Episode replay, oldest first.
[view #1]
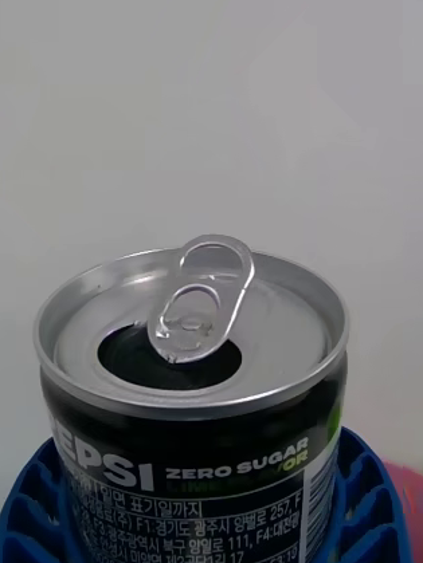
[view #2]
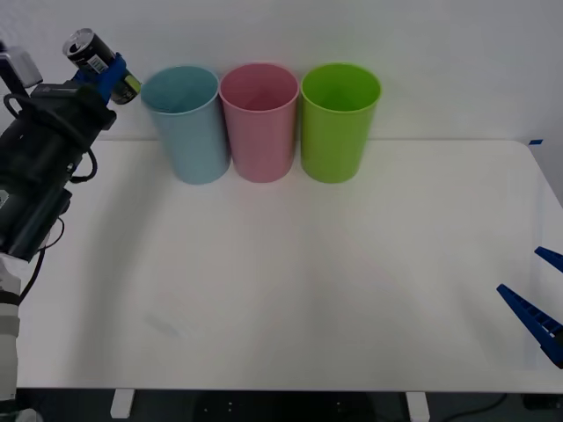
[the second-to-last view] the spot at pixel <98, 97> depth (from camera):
296 mm.
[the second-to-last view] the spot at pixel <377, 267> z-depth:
389 mm.
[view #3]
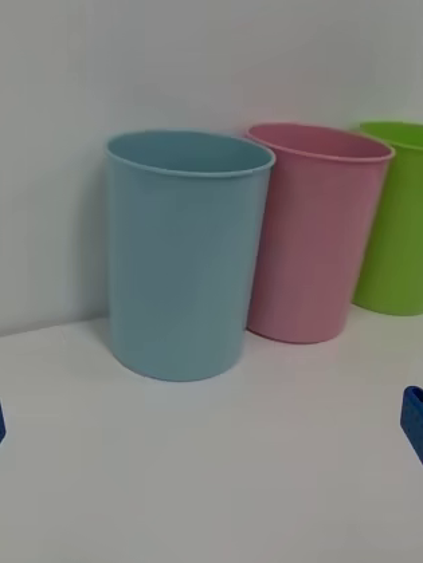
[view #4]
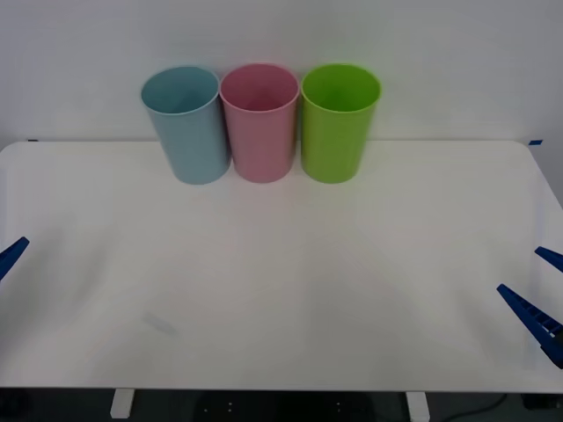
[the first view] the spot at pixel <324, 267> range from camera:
374 mm.
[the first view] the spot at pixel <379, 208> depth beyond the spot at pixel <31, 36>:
100 mm.
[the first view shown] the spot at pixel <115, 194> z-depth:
313 mm.
